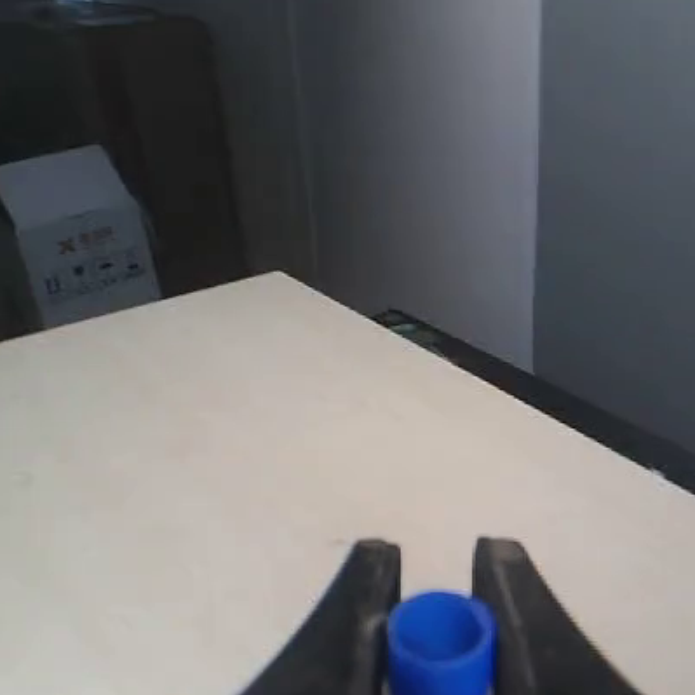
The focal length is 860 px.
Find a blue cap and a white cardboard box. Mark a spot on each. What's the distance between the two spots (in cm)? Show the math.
Blue cap: at (438, 633), depth ~ 9.9 cm
White cardboard box: at (86, 267), depth ~ 146.4 cm
Gap across the image ~ 63.6 cm
Depth gap = 146.4 - 9.9 = 136.5 cm
Straight-line distance = sqrt(gap across the image**2 + depth gap**2) = sqrt(63.6**2 + 136.5**2) = 150.6 cm
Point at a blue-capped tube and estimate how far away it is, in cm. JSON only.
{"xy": [438, 690], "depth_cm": 9.1}
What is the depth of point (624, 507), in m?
0.523
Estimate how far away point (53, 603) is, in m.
0.455
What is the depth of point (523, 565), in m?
0.107
